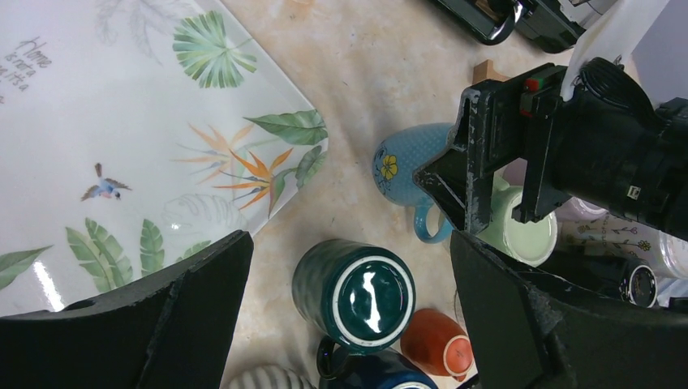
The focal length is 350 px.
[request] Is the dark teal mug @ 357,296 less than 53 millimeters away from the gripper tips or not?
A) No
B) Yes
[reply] A)
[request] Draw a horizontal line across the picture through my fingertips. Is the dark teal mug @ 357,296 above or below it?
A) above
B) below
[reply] B)
